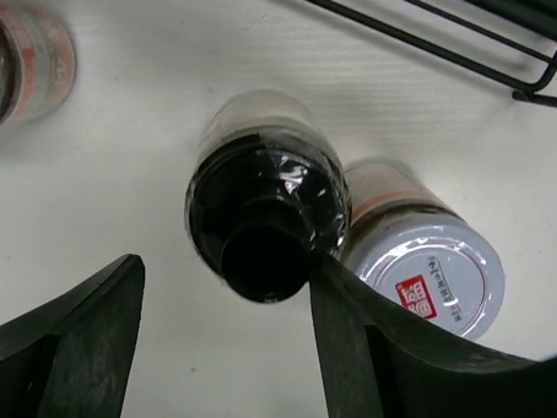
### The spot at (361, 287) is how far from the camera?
The spot at (361, 287) appears at a camera distance of 11.3 centimetres.

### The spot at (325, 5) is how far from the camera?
The spot at (325, 5) appears at a camera distance of 24.3 centimetres.

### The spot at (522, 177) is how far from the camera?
The spot at (522, 177) appears at a camera distance of 28.3 centimetres.

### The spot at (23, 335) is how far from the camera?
The spot at (23, 335) appears at a camera distance of 8.2 centimetres.

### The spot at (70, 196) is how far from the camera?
The spot at (70, 196) appears at a camera distance of 27.2 centimetres.

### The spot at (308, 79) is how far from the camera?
The spot at (308, 79) appears at a camera distance of 25.8 centimetres.

